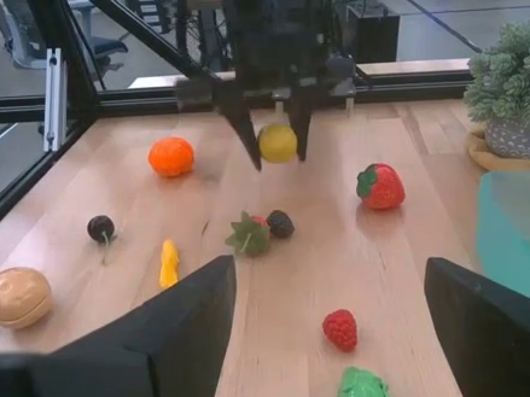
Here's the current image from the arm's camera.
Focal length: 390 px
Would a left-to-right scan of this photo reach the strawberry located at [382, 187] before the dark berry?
No
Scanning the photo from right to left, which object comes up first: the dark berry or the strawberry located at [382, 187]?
The strawberry
